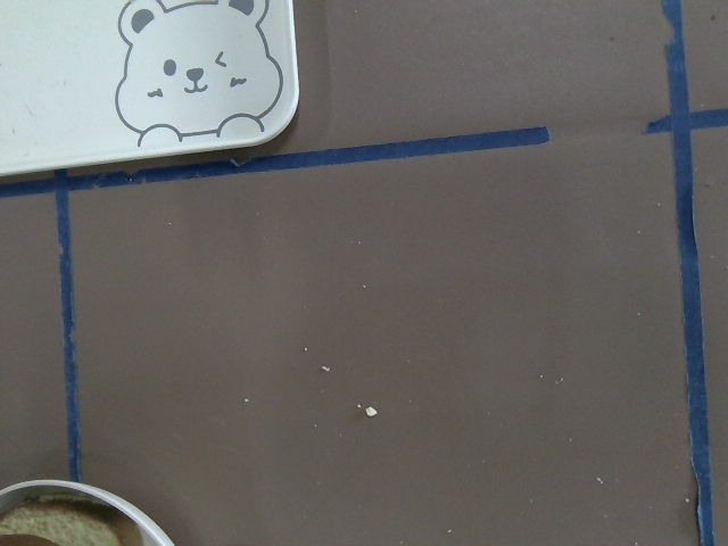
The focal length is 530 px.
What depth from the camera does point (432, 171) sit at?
1.059ft

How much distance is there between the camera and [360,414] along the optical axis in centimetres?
33.1

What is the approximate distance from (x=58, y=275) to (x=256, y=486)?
0.198 meters

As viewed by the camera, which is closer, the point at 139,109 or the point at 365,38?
the point at 365,38

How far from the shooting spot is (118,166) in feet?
1.170

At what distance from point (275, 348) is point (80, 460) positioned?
16.3 centimetres

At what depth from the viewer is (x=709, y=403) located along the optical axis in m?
0.297

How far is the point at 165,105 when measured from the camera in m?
0.349

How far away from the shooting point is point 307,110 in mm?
335

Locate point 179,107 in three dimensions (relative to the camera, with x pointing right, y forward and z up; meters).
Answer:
(-0.123, 0.347, 0.108)

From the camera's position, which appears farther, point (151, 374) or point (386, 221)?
point (151, 374)

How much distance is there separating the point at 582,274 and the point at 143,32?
1.059 feet

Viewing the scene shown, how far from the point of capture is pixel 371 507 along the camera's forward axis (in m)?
0.330

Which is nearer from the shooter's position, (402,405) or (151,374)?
(402,405)

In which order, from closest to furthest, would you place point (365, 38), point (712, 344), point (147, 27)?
1. point (712, 344)
2. point (365, 38)
3. point (147, 27)

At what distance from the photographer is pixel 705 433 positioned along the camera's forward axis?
29.8 cm

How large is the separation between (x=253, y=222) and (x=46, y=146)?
0.522ft

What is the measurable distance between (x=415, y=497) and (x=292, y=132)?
242mm

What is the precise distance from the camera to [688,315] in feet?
0.981

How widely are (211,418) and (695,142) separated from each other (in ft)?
1.113

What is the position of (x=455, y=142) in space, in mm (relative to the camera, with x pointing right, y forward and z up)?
(55, 320, 78)

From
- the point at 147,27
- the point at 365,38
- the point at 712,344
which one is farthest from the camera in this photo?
the point at 147,27

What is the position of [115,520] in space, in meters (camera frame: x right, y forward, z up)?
(-0.162, 0.340, -0.162)
